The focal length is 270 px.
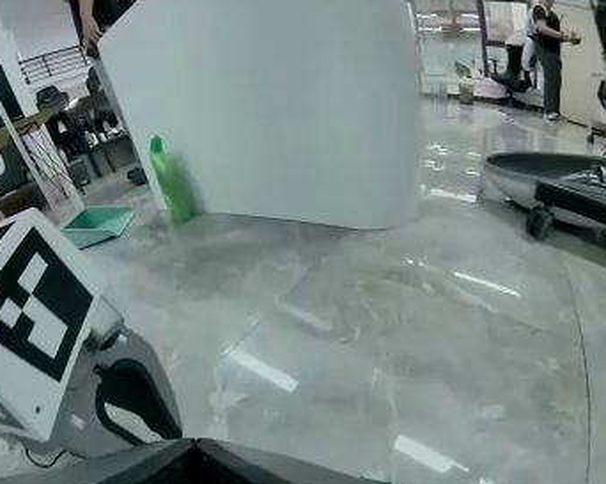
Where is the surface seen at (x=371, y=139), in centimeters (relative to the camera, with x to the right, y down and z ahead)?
(11.4, -16.7, 46.5)

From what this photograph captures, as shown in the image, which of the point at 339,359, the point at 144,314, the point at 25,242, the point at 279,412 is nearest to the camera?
the point at 25,242

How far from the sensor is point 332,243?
501mm

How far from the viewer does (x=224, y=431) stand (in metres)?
0.201

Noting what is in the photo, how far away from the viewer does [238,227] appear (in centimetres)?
59.4

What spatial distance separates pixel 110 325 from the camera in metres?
0.111

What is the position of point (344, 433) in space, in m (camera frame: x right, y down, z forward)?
(0.049, 0.165, 0.209)

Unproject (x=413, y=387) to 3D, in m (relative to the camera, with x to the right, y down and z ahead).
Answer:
(0.121, 0.136, 0.253)

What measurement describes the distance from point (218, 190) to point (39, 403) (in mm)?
652

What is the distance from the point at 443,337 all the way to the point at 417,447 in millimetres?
141

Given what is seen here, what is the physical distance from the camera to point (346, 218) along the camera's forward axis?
21.32 inches

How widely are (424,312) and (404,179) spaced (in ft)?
0.818

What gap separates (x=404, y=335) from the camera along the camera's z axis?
31.3 centimetres

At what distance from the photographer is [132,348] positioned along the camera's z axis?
147mm

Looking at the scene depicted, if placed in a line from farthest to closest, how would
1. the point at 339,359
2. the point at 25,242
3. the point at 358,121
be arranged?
the point at 358,121, the point at 339,359, the point at 25,242

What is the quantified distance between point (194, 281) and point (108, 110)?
122.32 inches

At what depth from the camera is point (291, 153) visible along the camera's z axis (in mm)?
533

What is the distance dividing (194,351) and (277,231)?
1.055 ft

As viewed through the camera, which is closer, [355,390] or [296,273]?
[355,390]

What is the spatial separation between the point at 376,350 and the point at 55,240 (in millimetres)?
309

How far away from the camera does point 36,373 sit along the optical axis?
0.178 ft

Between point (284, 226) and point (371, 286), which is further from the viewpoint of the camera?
point (284, 226)

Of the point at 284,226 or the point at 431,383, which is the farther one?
the point at 284,226
